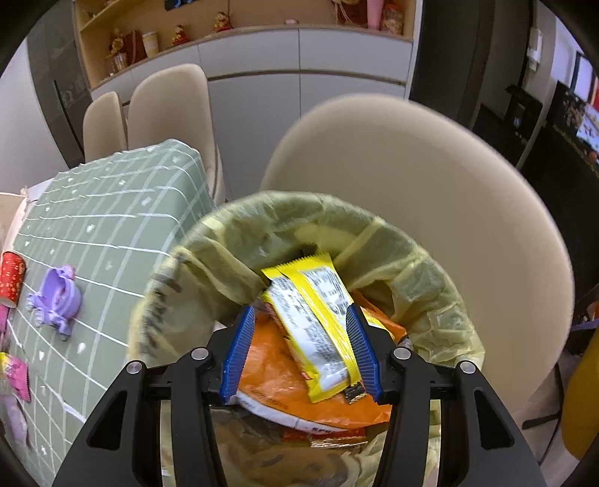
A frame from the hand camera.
how far is point (219, 248) from point (224, 158) in real life
[A] 2.188m
[B] 3.108m
[C] 1.540m
[D] 1.084m
=> [D] 1.084m
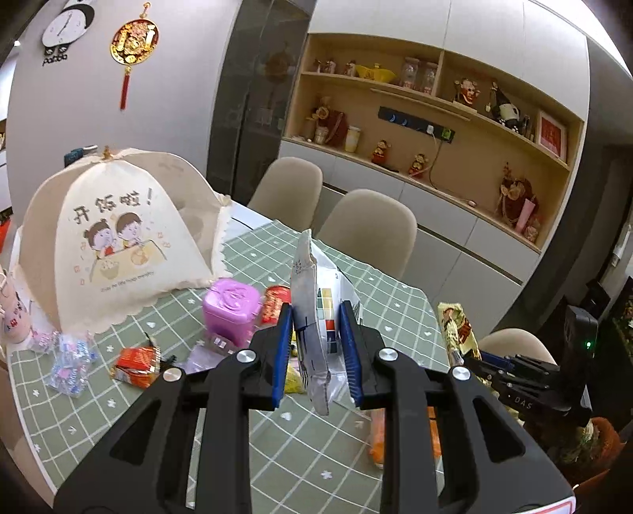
how far is point (427, 249) from point (329, 115) in real life
[A] 0.715m
[B] 1.080m
[C] 0.313m
[D] 0.473m
=> [B] 1.080m
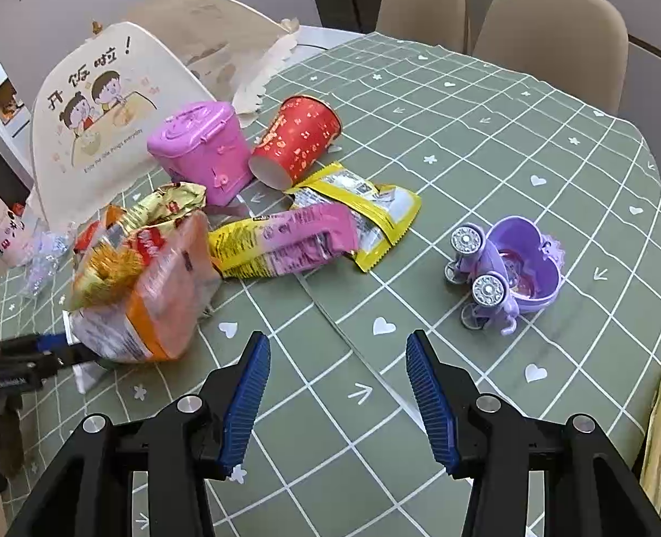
how far is point (208, 439) from point (295, 424) in real life
[A] 0.130m
[B] 0.073m
[C] 0.041m
[D] 0.234m
=> [A] 0.130m
